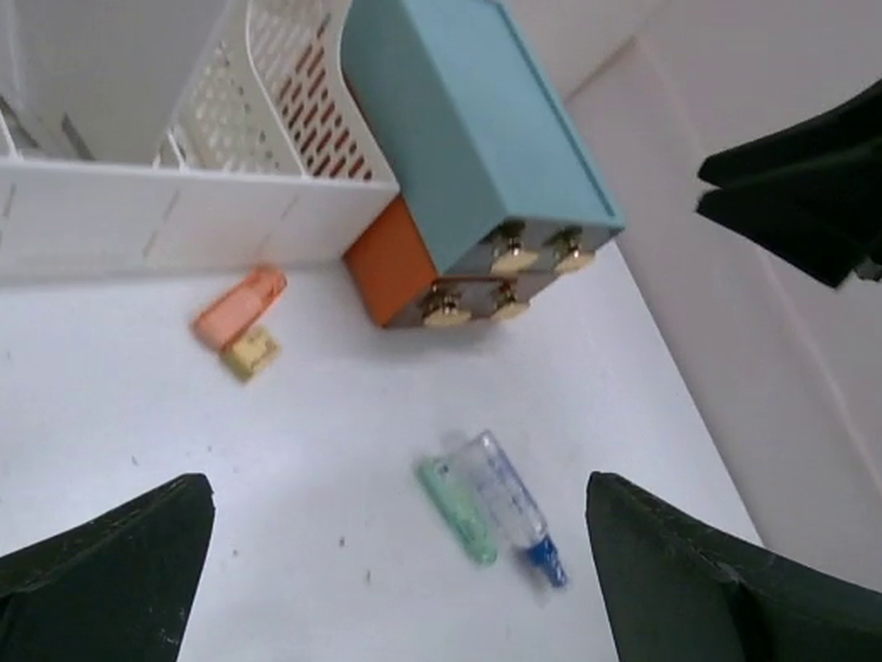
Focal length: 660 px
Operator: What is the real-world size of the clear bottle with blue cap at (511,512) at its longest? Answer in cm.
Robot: Approx. 12.9 centimeters.
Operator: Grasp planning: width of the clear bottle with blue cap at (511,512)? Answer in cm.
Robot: Approx. 4.0 centimeters.
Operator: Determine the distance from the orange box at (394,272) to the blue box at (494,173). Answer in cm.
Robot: Approx. 10.5 centimeters.
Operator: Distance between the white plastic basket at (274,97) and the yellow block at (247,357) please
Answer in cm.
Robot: Approx. 24.5 centimeters.
